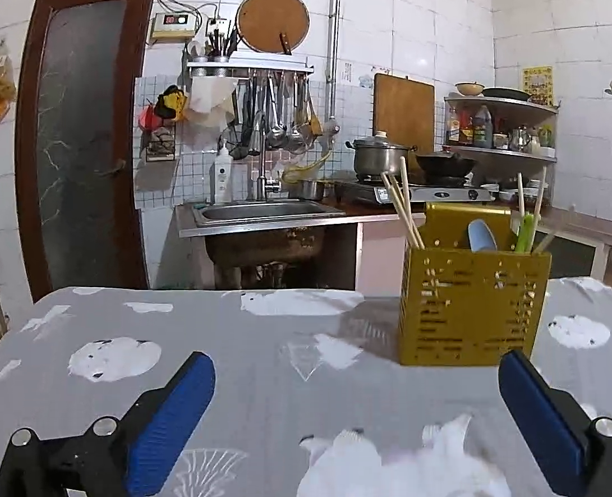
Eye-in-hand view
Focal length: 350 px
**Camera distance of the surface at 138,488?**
I'd estimate 0.06 m.

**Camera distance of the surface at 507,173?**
I'd estimate 2.01 m.

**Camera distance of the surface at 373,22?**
I'd estimate 1.63 m.

